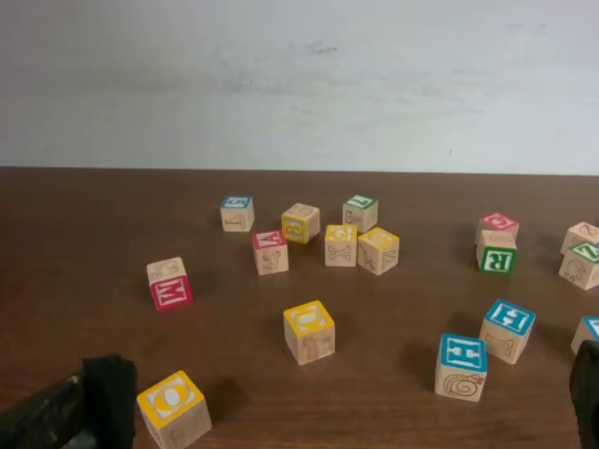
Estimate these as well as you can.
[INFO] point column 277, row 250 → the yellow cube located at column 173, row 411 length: 18.1 centimeters
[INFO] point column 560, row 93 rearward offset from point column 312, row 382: 23.0 centimeters
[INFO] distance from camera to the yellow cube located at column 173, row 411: 24.9 centimeters
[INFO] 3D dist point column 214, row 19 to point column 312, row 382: 45.9 centimeters
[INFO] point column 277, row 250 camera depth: 40.0 centimeters
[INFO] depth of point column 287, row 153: 61.9 centimeters
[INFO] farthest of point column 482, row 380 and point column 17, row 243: point column 17, row 243
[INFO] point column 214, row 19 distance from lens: 54.1 centimeters
